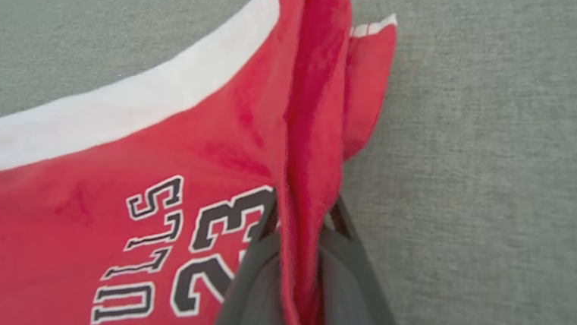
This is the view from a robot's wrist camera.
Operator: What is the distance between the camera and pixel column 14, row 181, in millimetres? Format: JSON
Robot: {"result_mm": 161}
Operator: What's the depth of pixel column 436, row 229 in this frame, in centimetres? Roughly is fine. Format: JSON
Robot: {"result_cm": 12}
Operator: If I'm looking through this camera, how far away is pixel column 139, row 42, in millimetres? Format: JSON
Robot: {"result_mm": 203}
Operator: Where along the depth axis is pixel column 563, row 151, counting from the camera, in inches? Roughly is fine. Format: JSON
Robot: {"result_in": 5}
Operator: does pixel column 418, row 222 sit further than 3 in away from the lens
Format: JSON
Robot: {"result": true}
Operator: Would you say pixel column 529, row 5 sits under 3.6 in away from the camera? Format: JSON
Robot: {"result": false}
